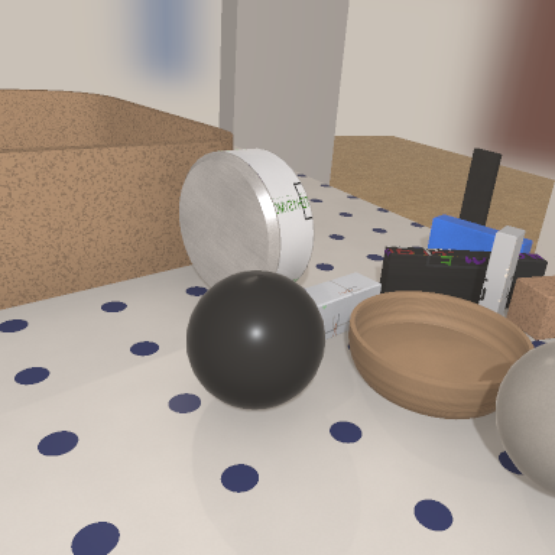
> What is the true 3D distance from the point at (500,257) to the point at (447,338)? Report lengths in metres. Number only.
0.054
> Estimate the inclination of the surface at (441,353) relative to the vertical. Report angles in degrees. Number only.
90
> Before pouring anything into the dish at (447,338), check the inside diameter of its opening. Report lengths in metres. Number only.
0.083
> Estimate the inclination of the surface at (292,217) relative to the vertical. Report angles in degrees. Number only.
22
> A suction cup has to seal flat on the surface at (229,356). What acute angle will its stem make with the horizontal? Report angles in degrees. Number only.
14
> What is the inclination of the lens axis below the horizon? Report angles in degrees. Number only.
24
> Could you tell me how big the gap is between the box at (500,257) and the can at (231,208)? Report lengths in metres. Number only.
0.099
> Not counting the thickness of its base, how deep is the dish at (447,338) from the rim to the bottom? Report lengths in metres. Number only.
0.017
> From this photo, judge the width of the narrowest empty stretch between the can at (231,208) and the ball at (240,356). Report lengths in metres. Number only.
0.037
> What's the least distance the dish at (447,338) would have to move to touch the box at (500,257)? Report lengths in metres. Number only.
0.018
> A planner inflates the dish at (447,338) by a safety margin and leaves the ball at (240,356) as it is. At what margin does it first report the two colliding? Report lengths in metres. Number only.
0.019
